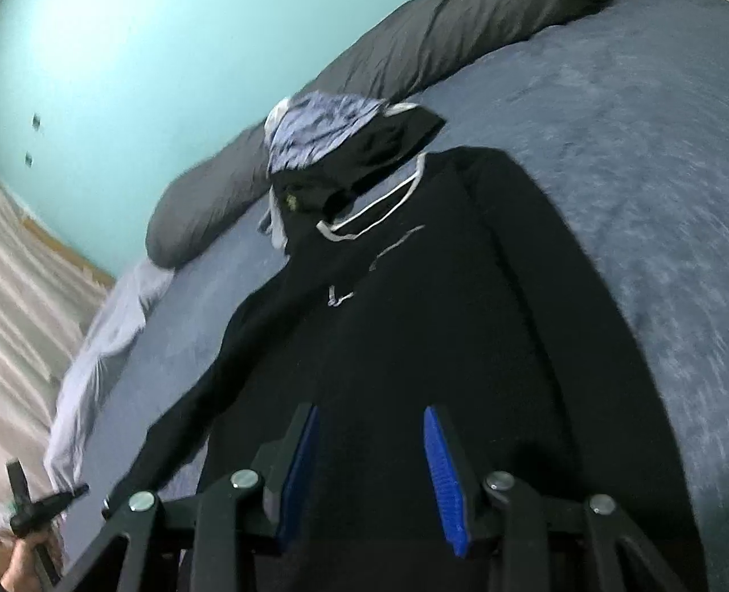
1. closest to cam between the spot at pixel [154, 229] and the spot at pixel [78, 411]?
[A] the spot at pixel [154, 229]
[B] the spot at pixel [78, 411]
[B]
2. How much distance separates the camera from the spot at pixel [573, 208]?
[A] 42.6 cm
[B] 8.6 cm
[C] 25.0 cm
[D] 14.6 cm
[C]
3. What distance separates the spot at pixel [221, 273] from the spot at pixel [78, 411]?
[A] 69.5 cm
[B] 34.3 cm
[A]
